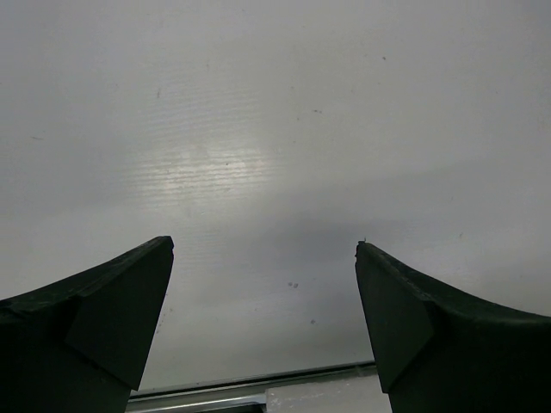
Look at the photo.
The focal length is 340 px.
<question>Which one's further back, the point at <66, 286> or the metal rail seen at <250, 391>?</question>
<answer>metal rail seen at <250, 391></answer>
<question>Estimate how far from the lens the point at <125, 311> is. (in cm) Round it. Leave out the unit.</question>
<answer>11</answer>
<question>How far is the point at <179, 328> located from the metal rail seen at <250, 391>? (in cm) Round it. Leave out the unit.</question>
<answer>9</answer>
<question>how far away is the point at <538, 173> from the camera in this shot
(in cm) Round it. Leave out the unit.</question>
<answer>31</answer>
